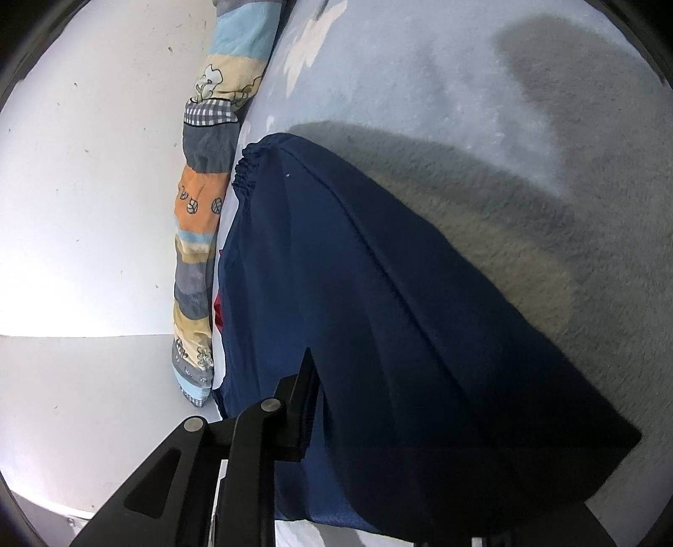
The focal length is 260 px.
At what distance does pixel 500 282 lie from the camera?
0.209 ft

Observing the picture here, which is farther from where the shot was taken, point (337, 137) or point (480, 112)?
point (337, 137)

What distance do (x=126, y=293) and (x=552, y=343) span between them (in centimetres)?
155.2

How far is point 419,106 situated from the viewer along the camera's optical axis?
3.24 inches

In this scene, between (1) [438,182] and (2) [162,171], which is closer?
(1) [438,182]

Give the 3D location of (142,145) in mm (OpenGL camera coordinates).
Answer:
(-813, 577, -696)

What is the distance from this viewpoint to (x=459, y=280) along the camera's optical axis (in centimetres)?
7.1

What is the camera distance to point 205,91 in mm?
360

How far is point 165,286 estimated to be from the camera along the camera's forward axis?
1141mm

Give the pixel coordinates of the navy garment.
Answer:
(378,315)

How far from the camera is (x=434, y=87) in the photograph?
0.244 feet

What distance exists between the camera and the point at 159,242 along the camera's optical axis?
0.994 meters

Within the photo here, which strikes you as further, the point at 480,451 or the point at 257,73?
the point at 257,73

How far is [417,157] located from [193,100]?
57.9cm

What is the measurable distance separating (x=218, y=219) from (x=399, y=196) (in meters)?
0.608

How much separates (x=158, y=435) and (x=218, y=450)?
127.9 cm

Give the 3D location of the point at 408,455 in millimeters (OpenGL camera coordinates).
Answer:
(20, -51, -64)

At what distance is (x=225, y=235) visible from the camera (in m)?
0.524
